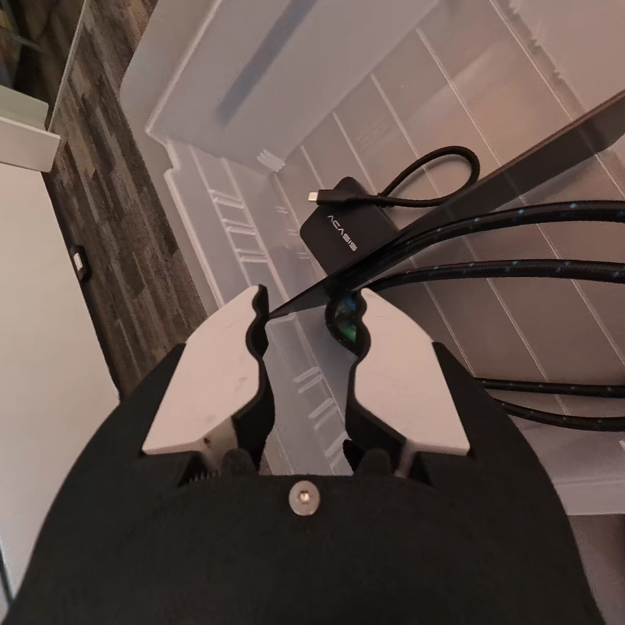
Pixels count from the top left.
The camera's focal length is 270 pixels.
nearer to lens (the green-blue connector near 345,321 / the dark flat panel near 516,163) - The dark flat panel
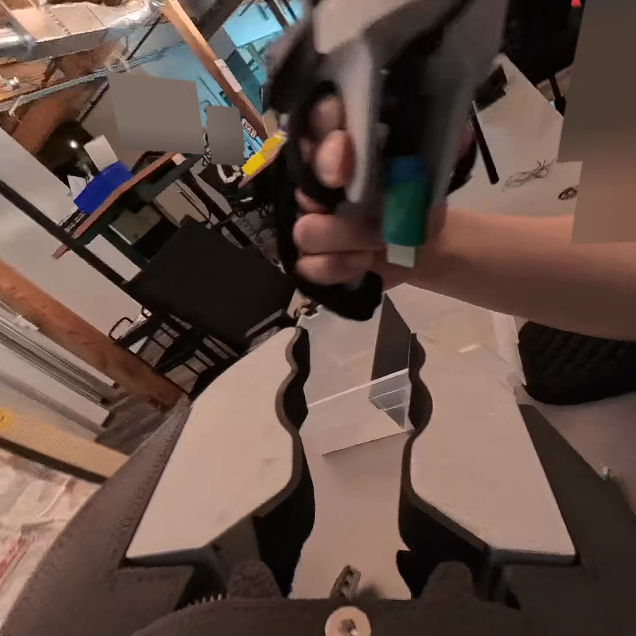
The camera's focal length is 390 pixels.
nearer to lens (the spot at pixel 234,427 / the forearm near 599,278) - The spot at pixel 234,427
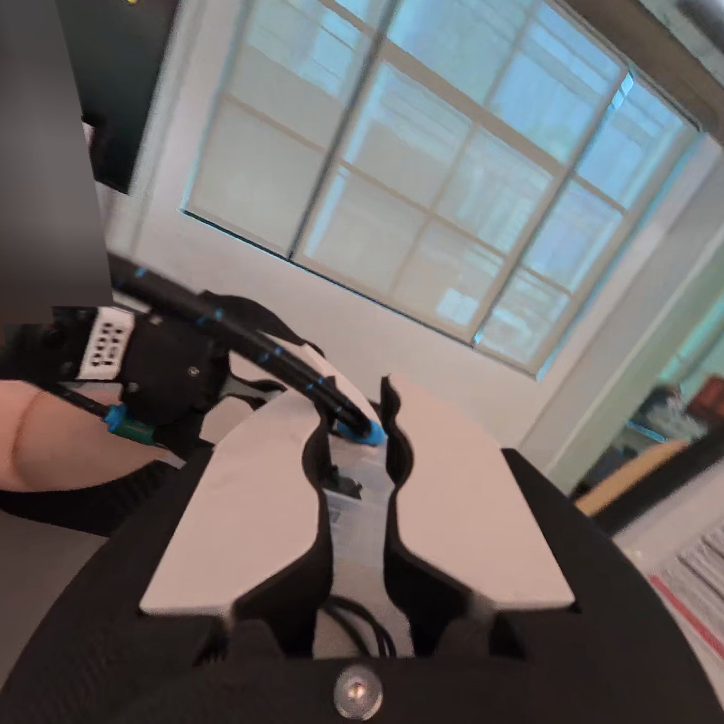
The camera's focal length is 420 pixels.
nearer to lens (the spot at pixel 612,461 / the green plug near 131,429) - The green plug near 131,429
